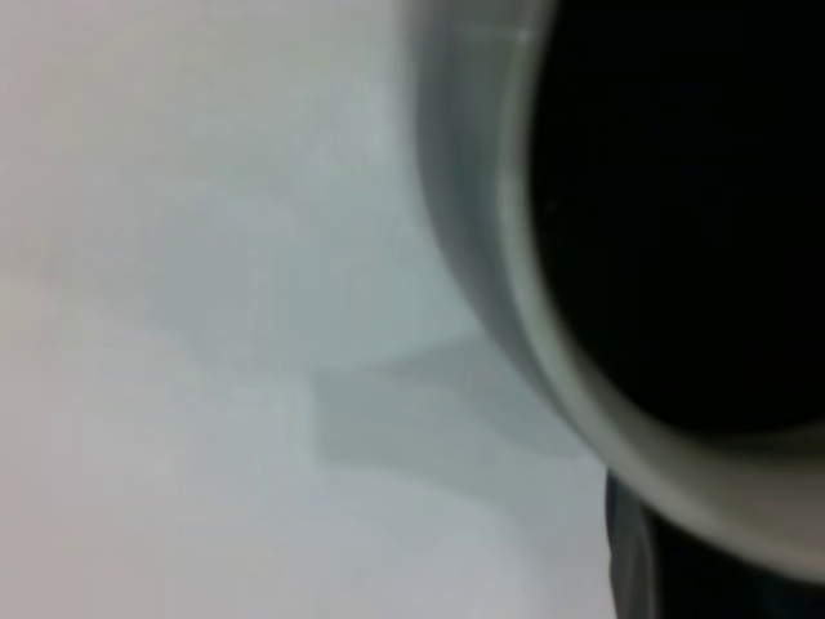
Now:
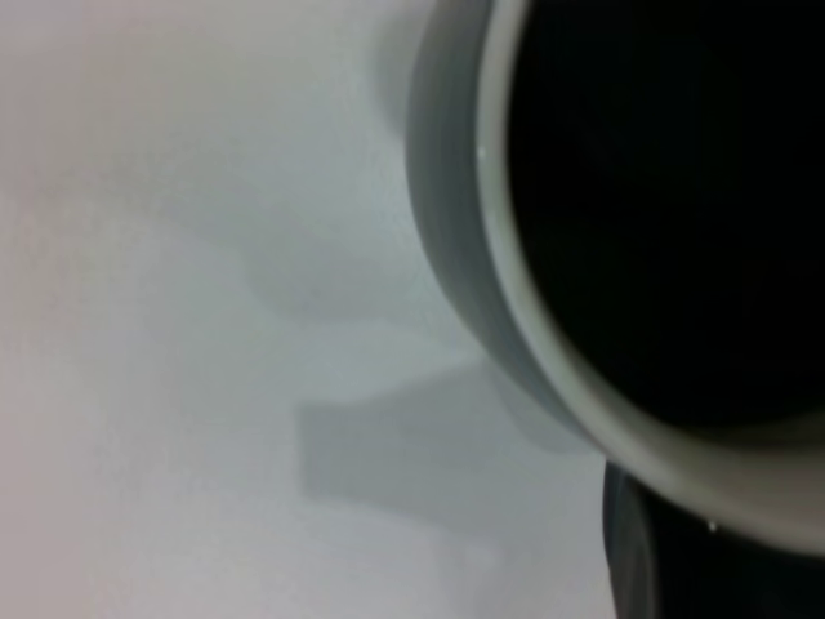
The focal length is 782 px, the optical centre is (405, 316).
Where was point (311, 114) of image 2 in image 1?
out of view
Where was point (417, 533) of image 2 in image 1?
out of view
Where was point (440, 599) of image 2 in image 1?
out of view
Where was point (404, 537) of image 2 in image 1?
out of view
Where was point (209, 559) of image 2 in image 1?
out of view
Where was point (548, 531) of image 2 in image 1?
out of view
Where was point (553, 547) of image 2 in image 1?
out of view
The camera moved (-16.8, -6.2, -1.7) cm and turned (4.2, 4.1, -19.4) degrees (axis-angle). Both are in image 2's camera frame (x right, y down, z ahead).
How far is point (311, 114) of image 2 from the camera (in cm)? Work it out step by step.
In image 1: out of view, so can't triangulate
Depth by eye ≈ 17.1 cm
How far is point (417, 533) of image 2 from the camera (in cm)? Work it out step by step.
In image 1: out of view, so can't triangulate
Depth by eye ≈ 19.0 cm
